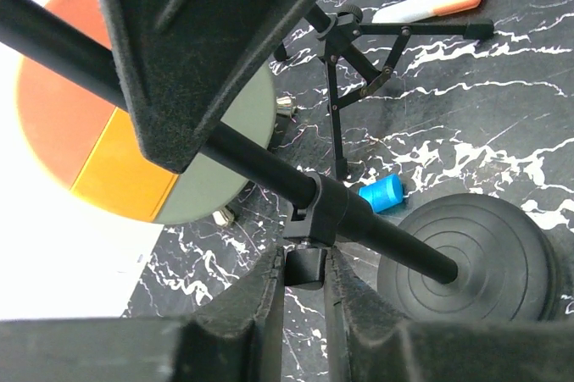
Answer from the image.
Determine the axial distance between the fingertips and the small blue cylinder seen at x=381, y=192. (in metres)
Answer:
0.111
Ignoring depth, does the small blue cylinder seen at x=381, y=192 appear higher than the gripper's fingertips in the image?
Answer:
yes
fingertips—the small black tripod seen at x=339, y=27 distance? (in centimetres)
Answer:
21.4
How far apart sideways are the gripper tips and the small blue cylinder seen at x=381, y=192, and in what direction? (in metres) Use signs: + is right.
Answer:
0.058
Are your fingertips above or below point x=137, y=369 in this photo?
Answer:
above
